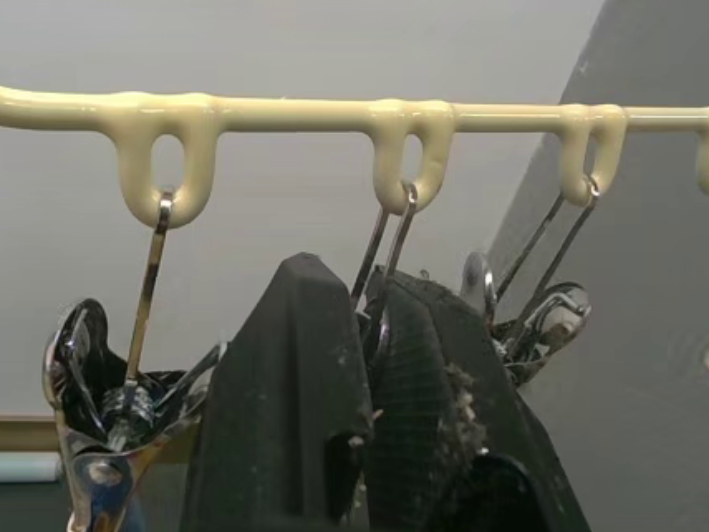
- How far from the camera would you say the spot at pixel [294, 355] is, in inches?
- Approximately 2.8 inches.
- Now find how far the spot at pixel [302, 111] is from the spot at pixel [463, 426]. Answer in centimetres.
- The distance is about 6.9 centimetres.
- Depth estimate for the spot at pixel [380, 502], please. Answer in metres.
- Around 0.075 metres.
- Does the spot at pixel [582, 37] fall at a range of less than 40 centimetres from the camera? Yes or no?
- No
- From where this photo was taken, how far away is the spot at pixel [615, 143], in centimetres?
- Around 15.2 centimetres.
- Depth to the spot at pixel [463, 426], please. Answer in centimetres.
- Looks like 6.8 centimetres.
